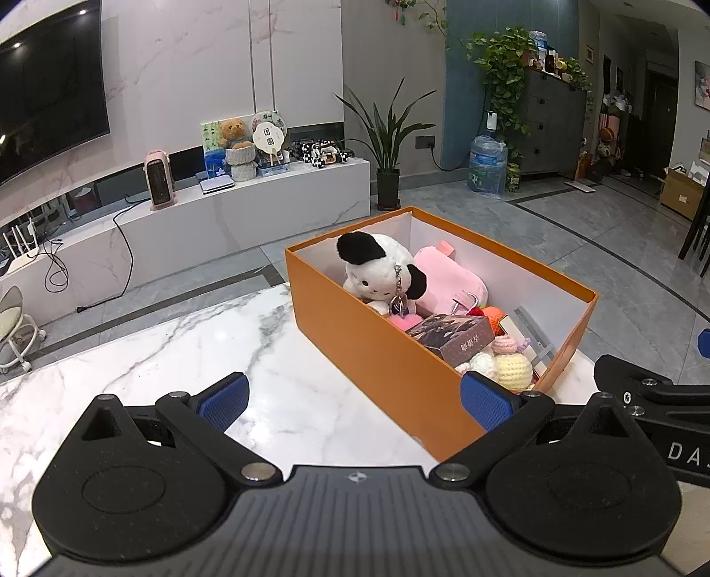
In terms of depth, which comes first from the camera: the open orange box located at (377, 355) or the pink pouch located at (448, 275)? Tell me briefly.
The open orange box, by the look of it.
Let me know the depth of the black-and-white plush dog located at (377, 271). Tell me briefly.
That's 13.4 in.
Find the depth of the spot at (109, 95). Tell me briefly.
37.4 in from the camera.
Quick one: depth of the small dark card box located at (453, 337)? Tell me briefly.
Somewhere near 10.2 in.
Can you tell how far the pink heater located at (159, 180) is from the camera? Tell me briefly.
Its depth is about 43.3 in.
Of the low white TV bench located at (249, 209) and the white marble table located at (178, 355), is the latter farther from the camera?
No.
